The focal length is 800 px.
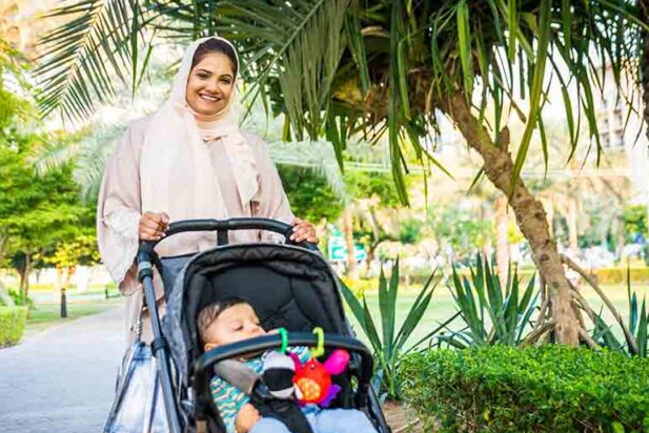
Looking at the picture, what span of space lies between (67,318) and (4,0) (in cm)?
1290

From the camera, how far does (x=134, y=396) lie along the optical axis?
2804mm

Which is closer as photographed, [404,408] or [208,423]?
[208,423]

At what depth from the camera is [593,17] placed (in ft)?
17.7

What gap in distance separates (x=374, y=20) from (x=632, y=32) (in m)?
2.04

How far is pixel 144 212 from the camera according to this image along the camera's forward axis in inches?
122

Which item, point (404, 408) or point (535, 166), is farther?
point (535, 166)

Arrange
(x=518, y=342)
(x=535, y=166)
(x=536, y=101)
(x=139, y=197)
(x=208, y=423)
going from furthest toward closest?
(x=535, y=166)
(x=518, y=342)
(x=536, y=101)
(x=139, y=197)
(x=208, y=423)

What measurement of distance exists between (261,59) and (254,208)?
9.13 feet

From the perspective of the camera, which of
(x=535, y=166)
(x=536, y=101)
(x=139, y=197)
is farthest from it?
(x=535, y=166)

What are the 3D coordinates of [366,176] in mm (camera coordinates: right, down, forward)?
(1736, -1674, 33058)

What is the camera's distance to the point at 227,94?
3473 millimetres

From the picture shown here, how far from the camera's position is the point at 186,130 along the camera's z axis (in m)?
3.41

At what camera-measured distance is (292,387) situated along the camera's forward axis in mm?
2556

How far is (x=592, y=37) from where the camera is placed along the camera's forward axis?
5.44 metres

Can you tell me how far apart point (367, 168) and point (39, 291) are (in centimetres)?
4724

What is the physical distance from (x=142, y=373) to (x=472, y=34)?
3420 millimetres

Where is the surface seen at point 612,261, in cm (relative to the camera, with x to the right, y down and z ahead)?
(2707, 420, 7563)

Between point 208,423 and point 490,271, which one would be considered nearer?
point 208,423

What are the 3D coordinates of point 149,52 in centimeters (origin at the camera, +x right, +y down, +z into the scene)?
(-137, -130, 626)

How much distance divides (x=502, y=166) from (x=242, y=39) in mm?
2213

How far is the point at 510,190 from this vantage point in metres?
4.91

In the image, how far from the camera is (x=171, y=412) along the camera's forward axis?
8.14ft
